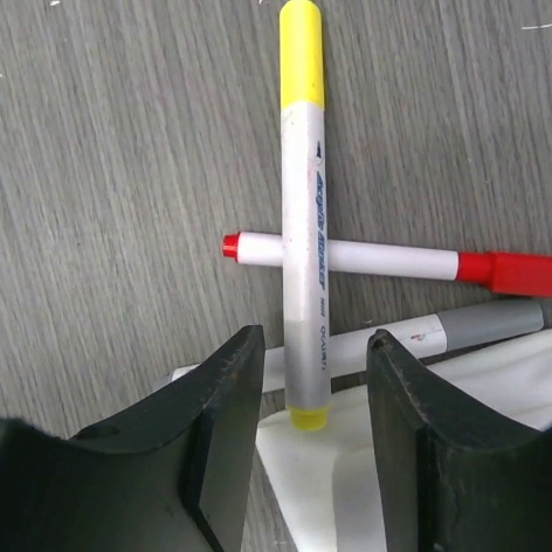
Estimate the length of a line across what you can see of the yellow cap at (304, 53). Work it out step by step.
Physical size ≈ 1.2 cm
Opposite edges: (280, 55), (321, 53)
Size in pixels = √((321 − 280)² + (55 − 53)²) = 41 px
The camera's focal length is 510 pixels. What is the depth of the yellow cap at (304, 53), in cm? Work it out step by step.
Depth = focal length × physical size ÷ size in pixels = 510 × 1.2 ÷ 41 = 14.9 cm
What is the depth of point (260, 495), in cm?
17.2
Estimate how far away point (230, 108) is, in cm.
15.6
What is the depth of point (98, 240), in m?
0.161
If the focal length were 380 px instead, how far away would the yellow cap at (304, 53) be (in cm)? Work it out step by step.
Depth = focal length × physical size ÷ size in pixels = 380 × 1.2 ÷ 41 = 11.1 cm
